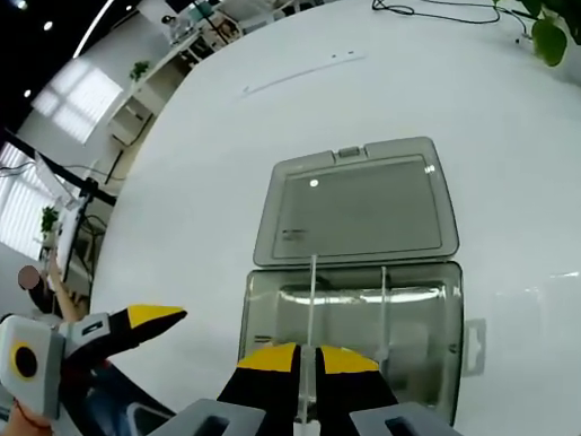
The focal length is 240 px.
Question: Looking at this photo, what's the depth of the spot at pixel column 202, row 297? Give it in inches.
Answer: 10.5 in.

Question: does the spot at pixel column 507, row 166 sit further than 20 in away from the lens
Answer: No.

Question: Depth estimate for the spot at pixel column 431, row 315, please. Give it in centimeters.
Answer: 14.8 cm.

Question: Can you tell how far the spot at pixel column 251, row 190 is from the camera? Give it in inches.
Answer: 11.9 in.

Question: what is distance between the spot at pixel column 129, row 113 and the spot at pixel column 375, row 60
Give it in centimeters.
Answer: 480.9 cm.

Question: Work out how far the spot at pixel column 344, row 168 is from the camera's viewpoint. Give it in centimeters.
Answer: 22.1 cm.

